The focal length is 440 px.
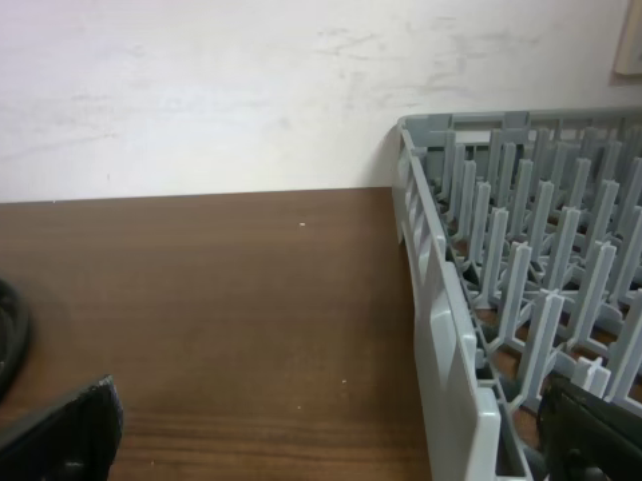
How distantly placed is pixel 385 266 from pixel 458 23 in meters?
0.307

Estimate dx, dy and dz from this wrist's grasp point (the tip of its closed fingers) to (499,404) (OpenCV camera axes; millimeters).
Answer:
(77, 37, 92)

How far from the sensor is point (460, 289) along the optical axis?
22.5cm

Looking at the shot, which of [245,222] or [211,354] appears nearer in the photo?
[211,354]

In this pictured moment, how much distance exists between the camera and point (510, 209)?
0.506 meters

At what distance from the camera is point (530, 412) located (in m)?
0.277

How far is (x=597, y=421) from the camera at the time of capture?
74 millimetres

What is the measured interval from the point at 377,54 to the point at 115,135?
14.47 inches

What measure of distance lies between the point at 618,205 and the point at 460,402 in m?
0.402

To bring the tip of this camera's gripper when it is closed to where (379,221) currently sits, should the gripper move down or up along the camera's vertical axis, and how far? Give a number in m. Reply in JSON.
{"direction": "up", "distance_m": 0.058}

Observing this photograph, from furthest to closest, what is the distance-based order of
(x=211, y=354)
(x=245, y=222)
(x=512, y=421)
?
(x=245, y=222) → (x=211, y=354) → (x=512, y=421)

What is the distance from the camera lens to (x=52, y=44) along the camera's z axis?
541 millimetres

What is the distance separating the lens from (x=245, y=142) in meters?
0.589

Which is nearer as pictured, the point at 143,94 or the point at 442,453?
the point at 442,453

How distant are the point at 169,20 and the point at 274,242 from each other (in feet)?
0.985

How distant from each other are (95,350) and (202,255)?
15.4 centimetres

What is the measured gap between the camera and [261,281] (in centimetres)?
42.9

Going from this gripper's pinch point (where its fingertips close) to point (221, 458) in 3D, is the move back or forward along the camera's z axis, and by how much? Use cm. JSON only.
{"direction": "forward", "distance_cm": 17.2}

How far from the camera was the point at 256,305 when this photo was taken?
0.398 m

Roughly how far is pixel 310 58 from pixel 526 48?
260 mm

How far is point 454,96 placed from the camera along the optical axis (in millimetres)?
548

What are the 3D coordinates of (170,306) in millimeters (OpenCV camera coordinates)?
(-140, 62, 405)

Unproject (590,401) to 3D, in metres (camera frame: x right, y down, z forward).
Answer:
(0.049, 0.030, 0.079)

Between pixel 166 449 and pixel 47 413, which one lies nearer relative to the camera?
pixel 47 413

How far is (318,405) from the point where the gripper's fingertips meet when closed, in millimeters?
216

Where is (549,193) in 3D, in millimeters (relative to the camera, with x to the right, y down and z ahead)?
(220, -46, 416)

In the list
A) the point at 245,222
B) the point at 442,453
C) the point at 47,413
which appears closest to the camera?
the point at 47,413
